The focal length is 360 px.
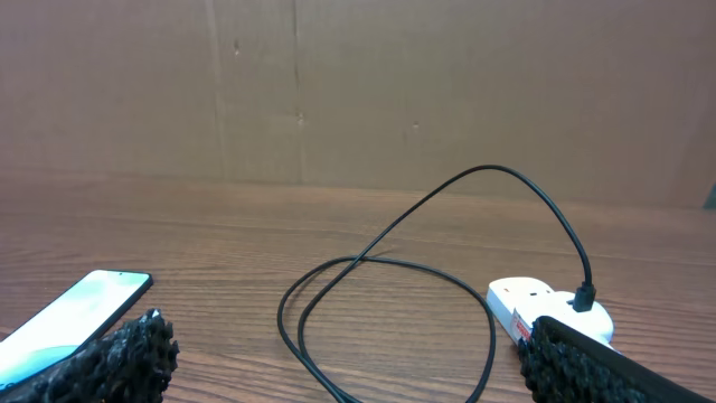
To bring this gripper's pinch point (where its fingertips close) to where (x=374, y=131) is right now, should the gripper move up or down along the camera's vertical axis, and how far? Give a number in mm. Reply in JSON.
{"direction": "up", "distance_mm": 148}

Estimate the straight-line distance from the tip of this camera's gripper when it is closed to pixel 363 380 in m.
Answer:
0.227

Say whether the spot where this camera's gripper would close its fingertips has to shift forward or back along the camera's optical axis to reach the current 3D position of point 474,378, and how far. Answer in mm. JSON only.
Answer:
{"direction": "forward", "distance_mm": 200}

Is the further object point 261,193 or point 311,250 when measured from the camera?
point 261,193

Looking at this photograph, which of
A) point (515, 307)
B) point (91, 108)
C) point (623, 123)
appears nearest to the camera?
point (515, 307)

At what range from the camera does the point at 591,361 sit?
70mm

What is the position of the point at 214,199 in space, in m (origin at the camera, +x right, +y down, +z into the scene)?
(-0.231, 0.000, 0.597)

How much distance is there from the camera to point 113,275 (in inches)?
15.64

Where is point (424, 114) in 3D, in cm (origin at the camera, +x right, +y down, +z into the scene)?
(11.2, -13.6, 57.9)

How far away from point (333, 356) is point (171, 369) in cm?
24.1

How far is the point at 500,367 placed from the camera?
0.304m

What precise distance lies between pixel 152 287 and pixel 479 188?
1.636 feet

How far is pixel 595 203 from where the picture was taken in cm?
59.4

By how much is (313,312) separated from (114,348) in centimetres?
30.2

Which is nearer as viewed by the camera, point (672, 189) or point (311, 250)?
point (311, 250)

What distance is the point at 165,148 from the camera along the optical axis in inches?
26.19

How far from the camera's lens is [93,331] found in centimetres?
32.6

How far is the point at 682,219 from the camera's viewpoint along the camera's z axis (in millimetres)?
546

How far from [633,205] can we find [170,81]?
0.797 meters

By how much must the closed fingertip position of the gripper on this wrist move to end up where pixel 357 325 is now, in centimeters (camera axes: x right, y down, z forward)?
(0.3, 8.5, 25.3)

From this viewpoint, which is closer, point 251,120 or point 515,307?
point 515,307

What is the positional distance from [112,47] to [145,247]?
374mm

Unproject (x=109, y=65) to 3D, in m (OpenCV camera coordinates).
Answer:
(-0.421, -0.231, 0.616)

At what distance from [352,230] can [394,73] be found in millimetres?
252

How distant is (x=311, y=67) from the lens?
57.5 centimetres

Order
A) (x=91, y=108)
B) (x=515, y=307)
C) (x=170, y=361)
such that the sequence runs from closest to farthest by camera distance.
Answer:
(x=170, y=361)
(x=515, y=307)
(x=91, y=108)

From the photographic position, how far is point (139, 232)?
498 millimetres
